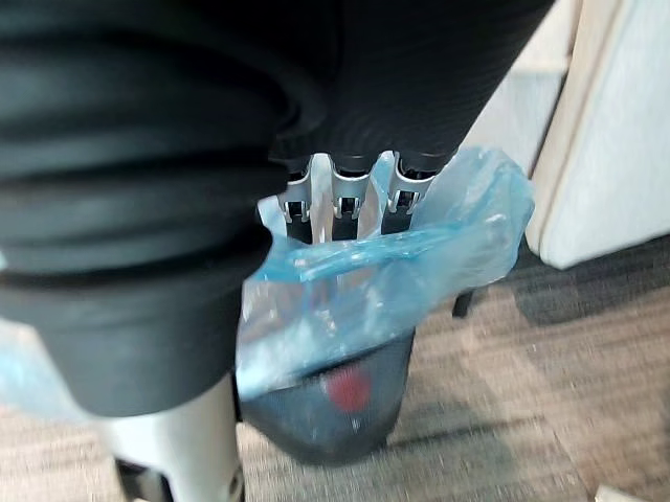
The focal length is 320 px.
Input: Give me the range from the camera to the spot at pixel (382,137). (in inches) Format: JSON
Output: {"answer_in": 2.8}
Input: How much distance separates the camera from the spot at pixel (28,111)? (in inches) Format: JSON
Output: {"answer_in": 1.4}
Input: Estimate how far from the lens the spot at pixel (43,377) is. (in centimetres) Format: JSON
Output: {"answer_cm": 15.8}
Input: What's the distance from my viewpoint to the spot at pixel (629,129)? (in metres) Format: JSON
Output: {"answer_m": 0.271}
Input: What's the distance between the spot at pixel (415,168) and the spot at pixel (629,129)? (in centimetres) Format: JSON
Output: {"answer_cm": 29.8}
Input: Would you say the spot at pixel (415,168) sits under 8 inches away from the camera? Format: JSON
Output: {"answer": true}
